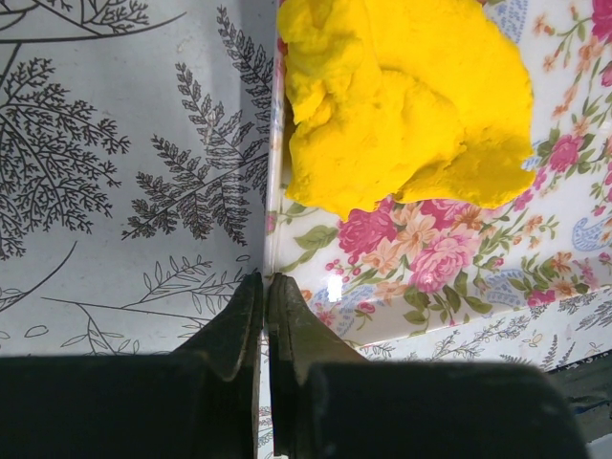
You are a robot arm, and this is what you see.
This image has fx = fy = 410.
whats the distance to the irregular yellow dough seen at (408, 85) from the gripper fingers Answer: I estimate 80 mm.
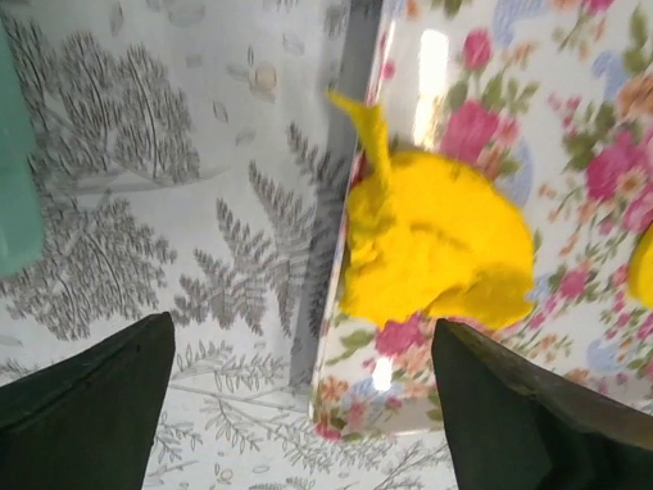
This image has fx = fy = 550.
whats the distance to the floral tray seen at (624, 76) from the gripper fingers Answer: I estimate 185 mm.
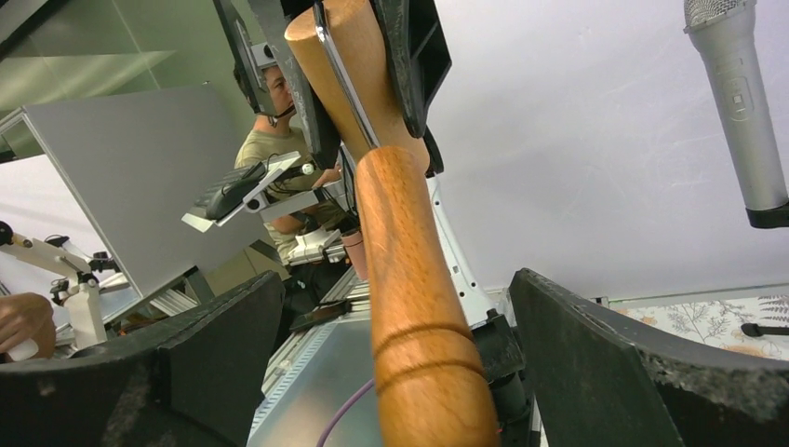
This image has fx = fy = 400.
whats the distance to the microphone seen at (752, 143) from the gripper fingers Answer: I estimate 394 mm.
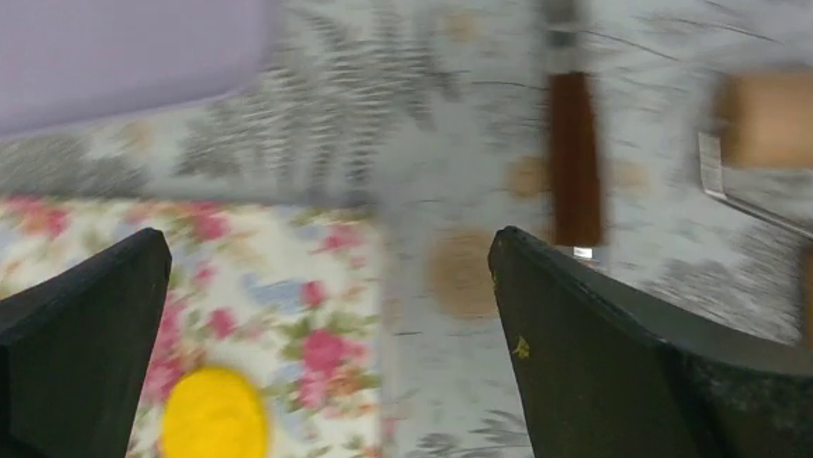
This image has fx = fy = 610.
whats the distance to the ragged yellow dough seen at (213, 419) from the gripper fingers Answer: I estimate 209 mm.
